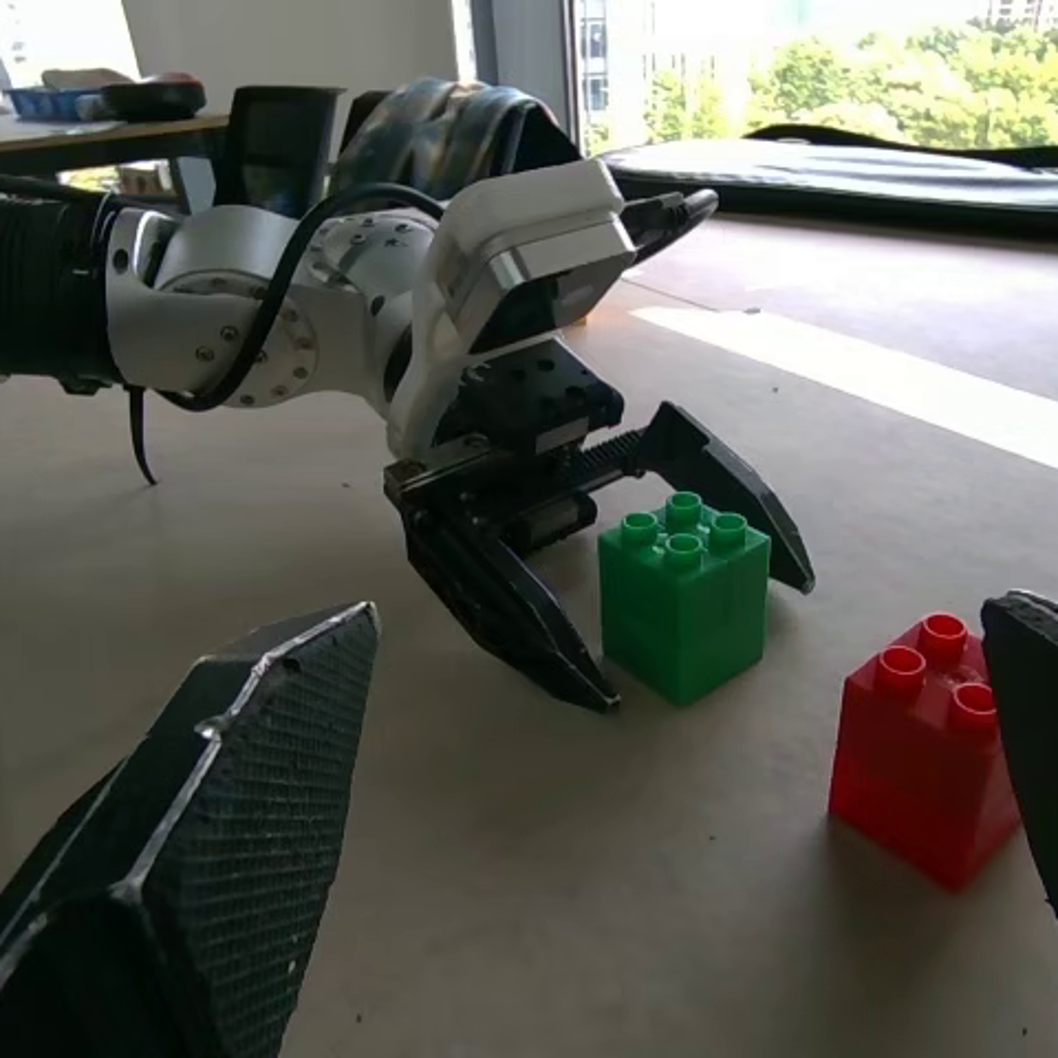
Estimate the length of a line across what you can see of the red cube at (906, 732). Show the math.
True span ~ 4.7 cm
Edges: (889, 647), (938, 882)
Span in pixels = sqrt((938 - 889)**2 + (882 - 647)**2) = 240 px
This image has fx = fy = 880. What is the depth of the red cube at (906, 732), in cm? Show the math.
Depth = focal length * true span / span in pixels = 880 * 4.7 / 240 = 17.2 cm
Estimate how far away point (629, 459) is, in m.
0.27
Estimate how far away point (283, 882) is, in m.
0.07
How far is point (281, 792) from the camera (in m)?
0.07
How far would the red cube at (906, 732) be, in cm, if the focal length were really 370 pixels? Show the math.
Depth = focal length * true span / span in pixels = 370 * 4.7 / 240 = 7.2 cm
